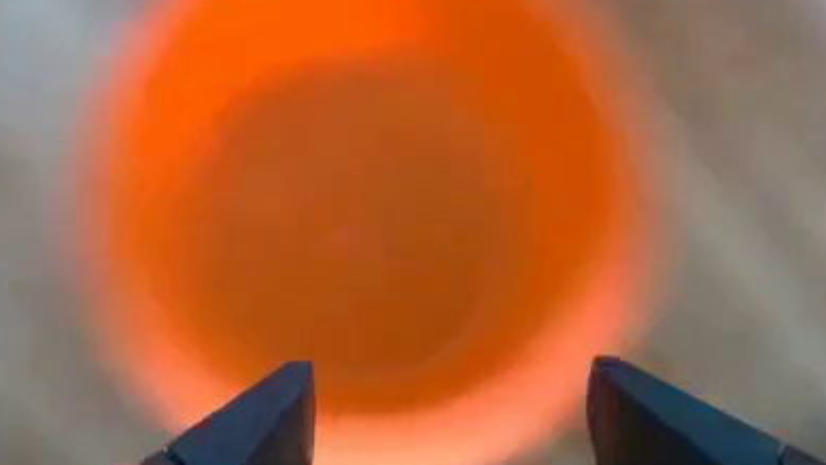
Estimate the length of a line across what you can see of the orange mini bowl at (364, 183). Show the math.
Physical span ≈ 15.5 cm
Edge pixels: (91, 225), (648, 182)
Apparent span = √((648 − 91)² + (225 − 182)²) = 559 px
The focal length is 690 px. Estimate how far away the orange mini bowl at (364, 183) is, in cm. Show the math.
Distance = focal length × physical span ÷ apparent span = 690 × 15.5 ÷ 559 = 19.1 cm
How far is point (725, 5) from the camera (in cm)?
20.5
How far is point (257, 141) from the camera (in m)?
0.178
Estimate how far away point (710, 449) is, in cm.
7.4
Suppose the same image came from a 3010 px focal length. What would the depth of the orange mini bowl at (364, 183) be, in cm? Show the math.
Distance = focal length × physical span ÷ apparent span = 3010 × 15.5 ÷ 559 = 83.5 cm
